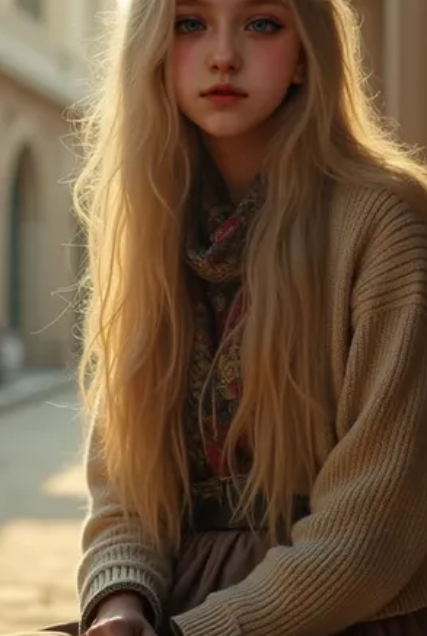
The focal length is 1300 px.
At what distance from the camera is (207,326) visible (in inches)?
98.2

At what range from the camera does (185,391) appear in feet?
8.10

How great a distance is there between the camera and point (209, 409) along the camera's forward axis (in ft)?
7.97

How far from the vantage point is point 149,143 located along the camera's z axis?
2487 mm

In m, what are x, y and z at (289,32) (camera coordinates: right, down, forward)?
(0.14, -0.51, 2.35)

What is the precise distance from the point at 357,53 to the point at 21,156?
20.0 metres

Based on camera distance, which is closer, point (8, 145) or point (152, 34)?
point (152, 34)

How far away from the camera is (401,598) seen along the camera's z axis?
7.22ft

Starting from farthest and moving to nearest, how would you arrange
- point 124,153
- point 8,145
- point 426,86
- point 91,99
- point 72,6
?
point 72,6
point 8,145
point 426,86
point 91,99
point 124,153

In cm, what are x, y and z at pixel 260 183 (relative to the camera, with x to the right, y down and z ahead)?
(9, -25, 244)

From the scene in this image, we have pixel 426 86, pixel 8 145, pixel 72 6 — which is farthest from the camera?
pixel 72 6

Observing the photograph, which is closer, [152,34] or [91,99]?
[152,34]

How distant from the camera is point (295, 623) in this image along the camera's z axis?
2117 mm

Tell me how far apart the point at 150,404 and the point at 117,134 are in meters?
0.54

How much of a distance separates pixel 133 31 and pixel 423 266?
727 mm

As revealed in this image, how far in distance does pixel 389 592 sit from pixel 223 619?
0.90 ft

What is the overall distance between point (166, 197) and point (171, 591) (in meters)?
0.74

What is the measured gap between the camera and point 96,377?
2599 millimetres

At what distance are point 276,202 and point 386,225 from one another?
0.74ft

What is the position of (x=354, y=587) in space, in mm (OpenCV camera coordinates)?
(228, 433, 2102)

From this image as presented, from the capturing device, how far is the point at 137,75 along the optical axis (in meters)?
2.42

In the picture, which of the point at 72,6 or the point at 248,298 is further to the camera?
the point at 72,6

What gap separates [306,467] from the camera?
2310 mm
